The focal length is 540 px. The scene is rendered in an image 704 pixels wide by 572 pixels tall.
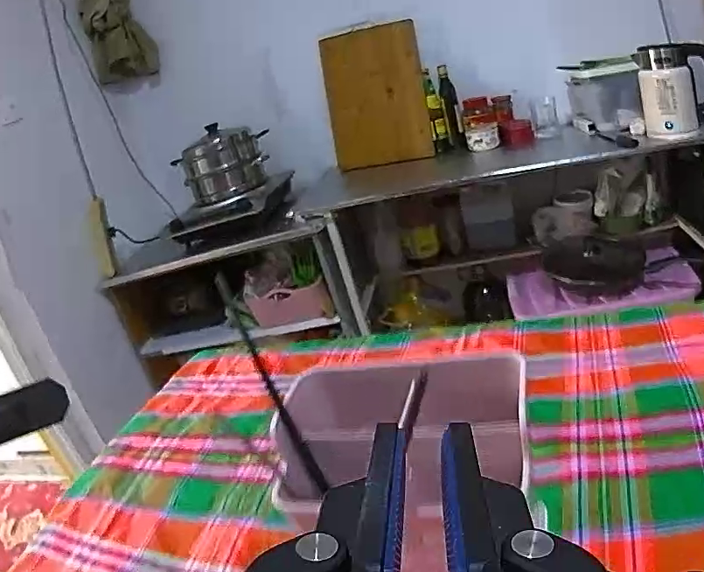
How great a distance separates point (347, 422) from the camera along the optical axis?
0.360 m

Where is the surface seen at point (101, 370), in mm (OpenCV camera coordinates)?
(-762, 244, 1486)

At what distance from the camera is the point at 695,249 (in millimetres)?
1327

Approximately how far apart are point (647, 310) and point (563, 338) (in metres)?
0.112

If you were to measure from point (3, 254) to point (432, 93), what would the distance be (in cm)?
132.7

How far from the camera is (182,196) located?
1.892 metres

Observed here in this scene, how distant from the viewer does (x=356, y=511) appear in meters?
0.090

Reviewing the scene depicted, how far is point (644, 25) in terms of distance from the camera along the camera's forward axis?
138.6 cm

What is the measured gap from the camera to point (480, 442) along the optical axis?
0.284 meters

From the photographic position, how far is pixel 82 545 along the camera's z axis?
0.446 meters

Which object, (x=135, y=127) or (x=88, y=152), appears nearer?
(x=88, y=152)

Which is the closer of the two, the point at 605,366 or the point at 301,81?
the point at 605,366

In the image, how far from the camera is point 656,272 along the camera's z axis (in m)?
1.332

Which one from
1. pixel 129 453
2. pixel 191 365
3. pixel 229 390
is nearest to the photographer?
pixel 129 453

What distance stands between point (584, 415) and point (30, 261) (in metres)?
1.397

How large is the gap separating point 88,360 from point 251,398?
1.048 m

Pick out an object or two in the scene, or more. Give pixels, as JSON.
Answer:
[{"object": "box", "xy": [492, 410]}]

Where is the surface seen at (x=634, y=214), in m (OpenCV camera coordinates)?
(0.865, -0.229, 1.492)
